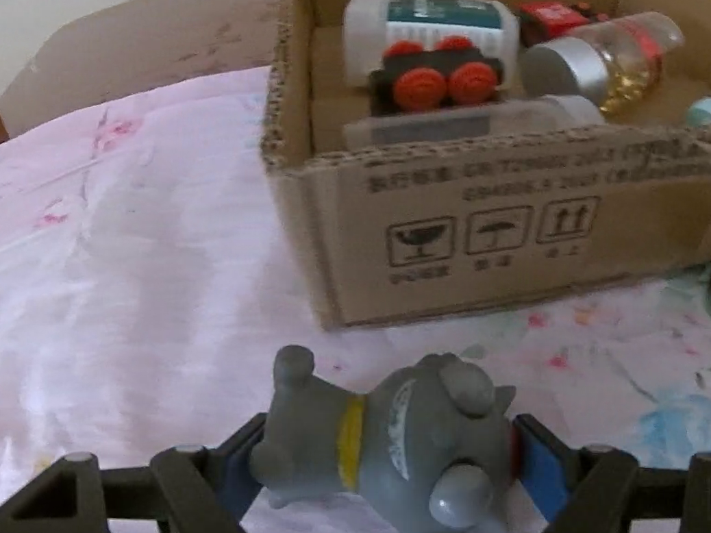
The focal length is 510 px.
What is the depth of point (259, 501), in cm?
15.0
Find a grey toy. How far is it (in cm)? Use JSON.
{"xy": [426, 446], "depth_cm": 11.7}
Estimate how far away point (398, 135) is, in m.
0.16
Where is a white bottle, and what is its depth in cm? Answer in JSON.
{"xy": [376, 19], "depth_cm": 21.1}
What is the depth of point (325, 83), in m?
0.26
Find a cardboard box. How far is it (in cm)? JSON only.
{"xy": [395, 233], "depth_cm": 14.7}
